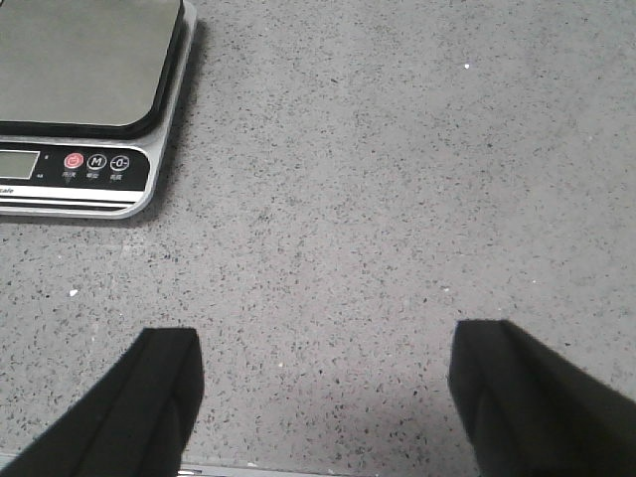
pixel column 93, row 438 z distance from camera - 7.2 centimetres.
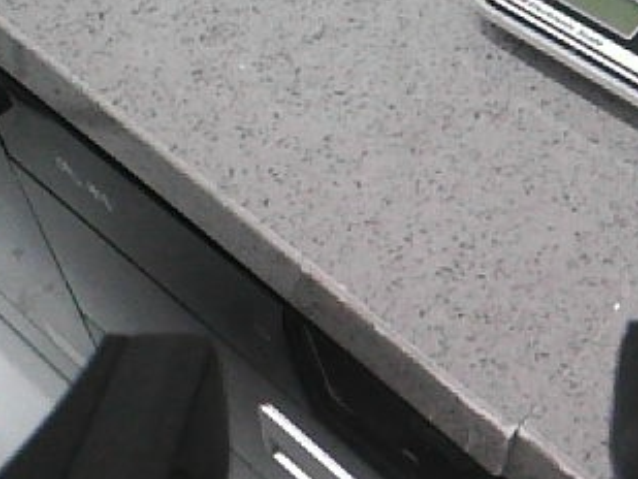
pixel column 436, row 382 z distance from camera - 34.9 centimetres.
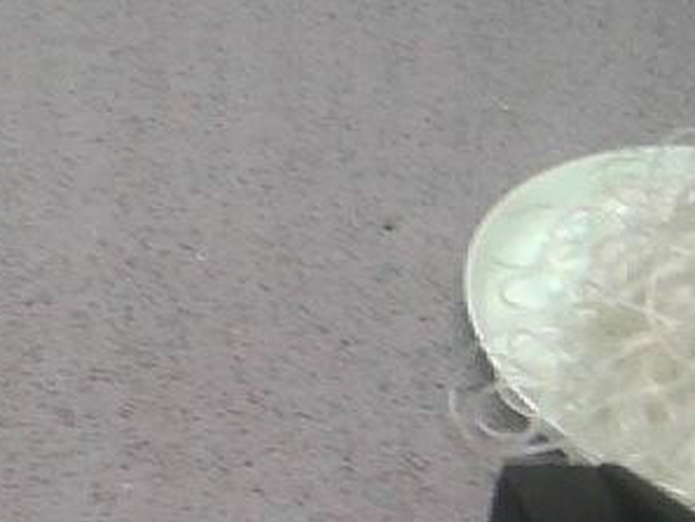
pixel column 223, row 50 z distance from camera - 58.3 centimetres.
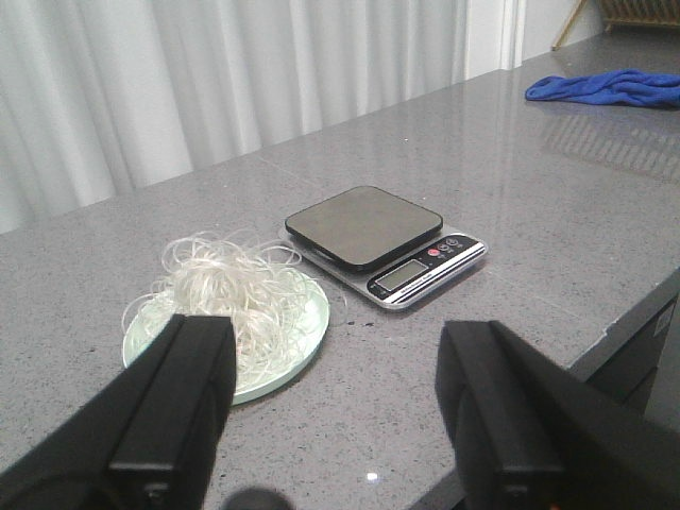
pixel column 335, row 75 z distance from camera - 99.2 centimetres.
